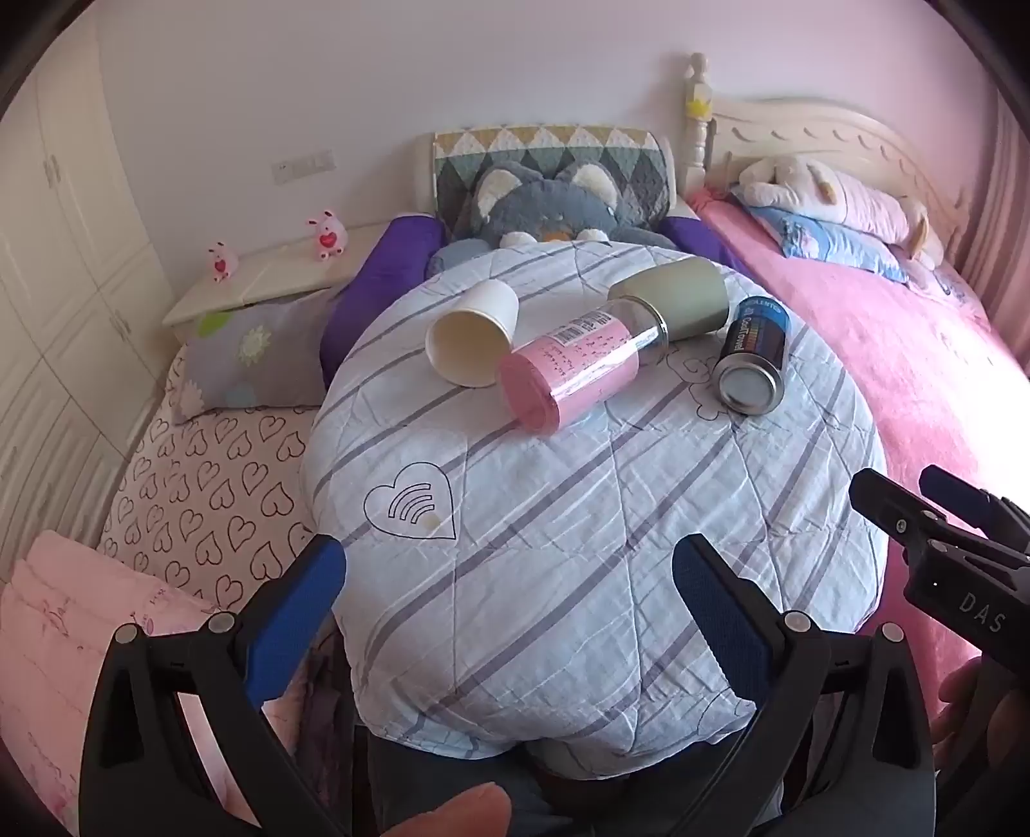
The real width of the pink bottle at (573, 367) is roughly 6.0 centimeters.
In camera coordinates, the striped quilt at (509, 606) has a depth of 21.7 centimeters.
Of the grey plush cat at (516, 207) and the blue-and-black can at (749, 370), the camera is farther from the grey plush cat.
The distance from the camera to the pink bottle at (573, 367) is 26.2 centimeters.
